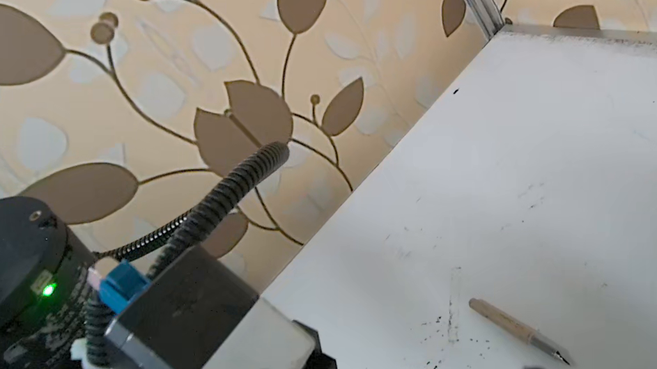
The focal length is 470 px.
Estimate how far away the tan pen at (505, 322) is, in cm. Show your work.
True span ≈ 11.3 cm
Edges: (469, 301), (569, 359)
Span in the image = √((569 - 469)² + (359 - 301)²) = 116 px
Distance from the camera = focal length · true span / span in the image = 470 · 11.3 / 116 = 45.8 cm
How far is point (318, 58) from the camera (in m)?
0.791
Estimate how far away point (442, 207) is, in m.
0.636
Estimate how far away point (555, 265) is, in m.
0.479
